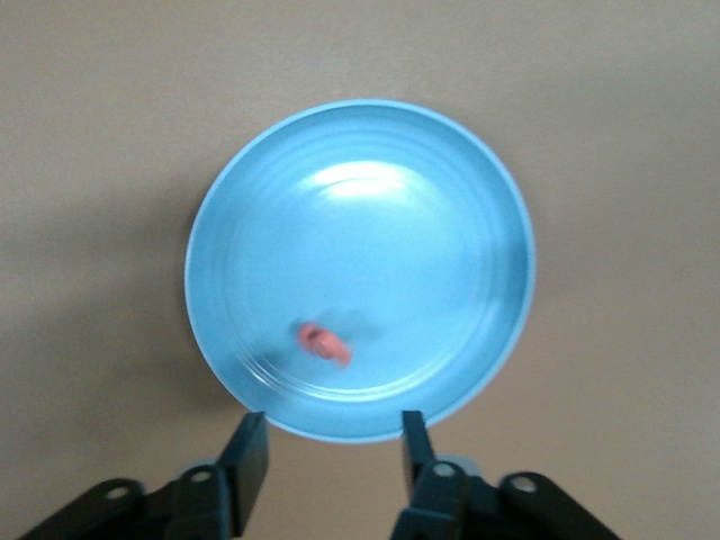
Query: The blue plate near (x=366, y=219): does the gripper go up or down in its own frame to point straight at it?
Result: up
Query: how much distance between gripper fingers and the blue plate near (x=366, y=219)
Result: 0.126 meters
